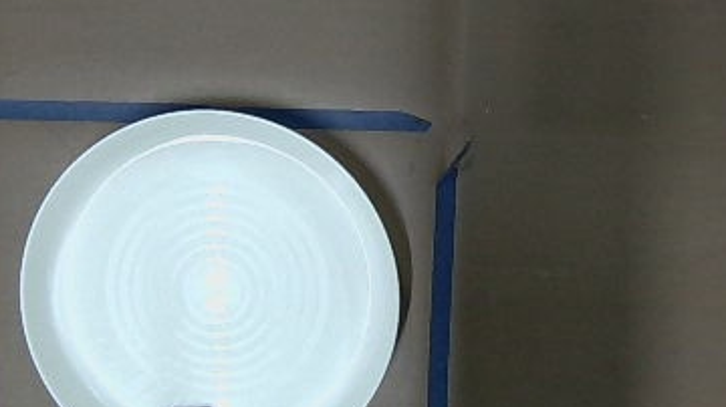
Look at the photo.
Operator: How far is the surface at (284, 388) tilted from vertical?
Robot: About 88°.
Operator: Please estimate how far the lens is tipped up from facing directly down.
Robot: About 11°.
